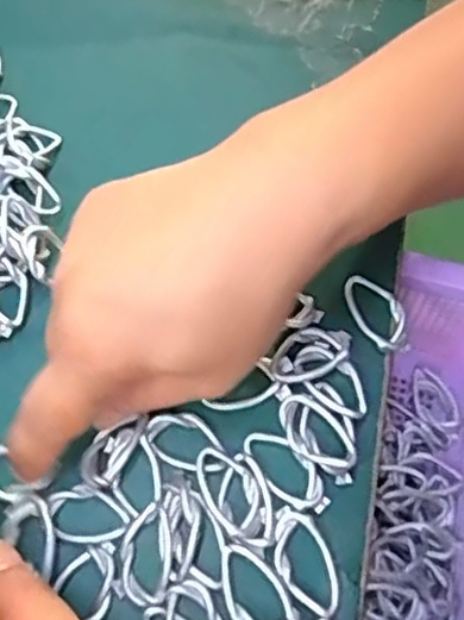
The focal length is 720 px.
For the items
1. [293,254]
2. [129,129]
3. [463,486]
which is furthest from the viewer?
[463,486]

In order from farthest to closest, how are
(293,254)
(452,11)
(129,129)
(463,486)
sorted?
1. (463,486)
2. (129,129)
3. (452,11)
4. (293,254)

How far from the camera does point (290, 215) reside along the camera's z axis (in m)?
0.22

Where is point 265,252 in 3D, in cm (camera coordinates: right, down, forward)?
(1.0, -1.8, 21.7)

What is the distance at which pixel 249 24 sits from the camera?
1.113 ft

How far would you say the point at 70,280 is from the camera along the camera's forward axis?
0.23 m

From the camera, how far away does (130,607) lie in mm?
262

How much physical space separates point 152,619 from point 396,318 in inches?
5.47

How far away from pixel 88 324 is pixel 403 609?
0.21m

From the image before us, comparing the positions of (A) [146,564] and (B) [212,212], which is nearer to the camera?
(B) [212,212]

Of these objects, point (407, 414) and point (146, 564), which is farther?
point (407, 414)

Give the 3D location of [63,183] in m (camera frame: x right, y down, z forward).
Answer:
(-0.075, -0.056, 0.311)

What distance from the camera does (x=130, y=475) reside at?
10.93 inches

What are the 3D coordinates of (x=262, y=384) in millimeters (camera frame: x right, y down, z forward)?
(11, 27, 287)

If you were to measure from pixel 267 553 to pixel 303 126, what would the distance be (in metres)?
0.15

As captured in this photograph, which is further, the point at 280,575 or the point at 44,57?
the point at 44,57

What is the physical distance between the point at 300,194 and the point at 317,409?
97 millimetres

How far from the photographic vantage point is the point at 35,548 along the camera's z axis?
268 millimetres

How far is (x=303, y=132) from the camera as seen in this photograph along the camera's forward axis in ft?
0.77

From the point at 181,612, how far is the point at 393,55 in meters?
0.20

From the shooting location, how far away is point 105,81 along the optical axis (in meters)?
0.33

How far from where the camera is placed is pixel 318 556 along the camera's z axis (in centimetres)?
27.0

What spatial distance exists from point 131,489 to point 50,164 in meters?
0.14
